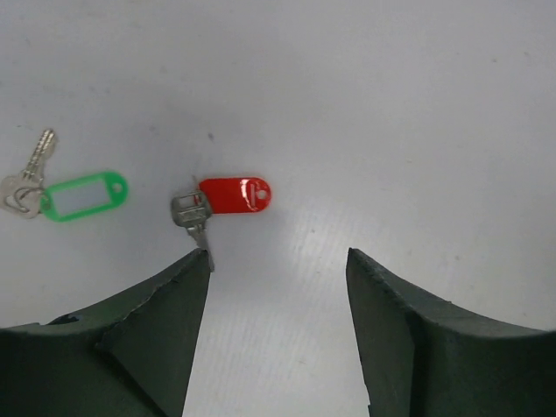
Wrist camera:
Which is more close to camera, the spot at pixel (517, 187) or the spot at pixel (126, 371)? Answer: the spot at pixel (126, 371)
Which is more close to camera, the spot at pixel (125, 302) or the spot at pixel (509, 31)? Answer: the spot at pixel (125, 302)
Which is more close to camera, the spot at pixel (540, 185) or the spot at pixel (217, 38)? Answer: the spot at pixel (217, 38)
